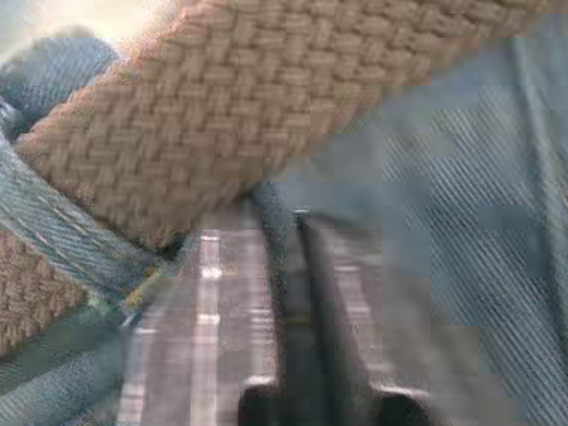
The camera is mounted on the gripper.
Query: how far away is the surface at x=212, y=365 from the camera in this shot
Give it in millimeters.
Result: About 63 mm.
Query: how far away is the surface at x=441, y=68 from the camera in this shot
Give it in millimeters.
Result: About 91 mm.
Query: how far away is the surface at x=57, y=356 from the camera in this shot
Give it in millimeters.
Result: About 106 mm.
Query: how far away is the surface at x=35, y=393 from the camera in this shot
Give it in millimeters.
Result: About 107 mm.
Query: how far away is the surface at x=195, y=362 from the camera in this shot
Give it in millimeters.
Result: About 63 mm.
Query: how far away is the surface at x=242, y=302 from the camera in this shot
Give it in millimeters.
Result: About 70 mm.
